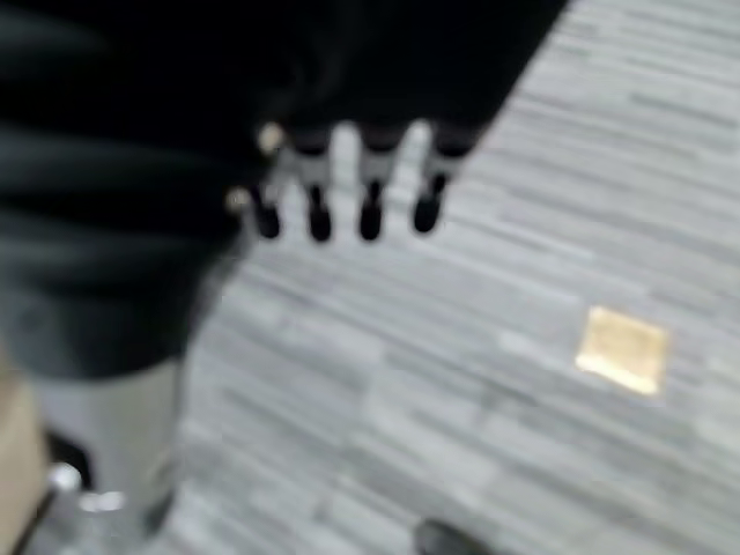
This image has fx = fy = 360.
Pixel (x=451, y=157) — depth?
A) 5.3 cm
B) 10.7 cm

B) 10.7 cm

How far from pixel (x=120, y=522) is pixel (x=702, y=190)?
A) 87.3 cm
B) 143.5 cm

A) 87.3 cm

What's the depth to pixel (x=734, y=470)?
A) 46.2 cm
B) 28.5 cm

A) 46.2 cm

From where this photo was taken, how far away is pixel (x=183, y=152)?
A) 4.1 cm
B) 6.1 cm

B) 6.1 cm

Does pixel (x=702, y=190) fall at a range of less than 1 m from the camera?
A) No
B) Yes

B) Yes

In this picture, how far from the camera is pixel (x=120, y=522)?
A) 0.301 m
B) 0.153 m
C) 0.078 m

B) 0.153 m

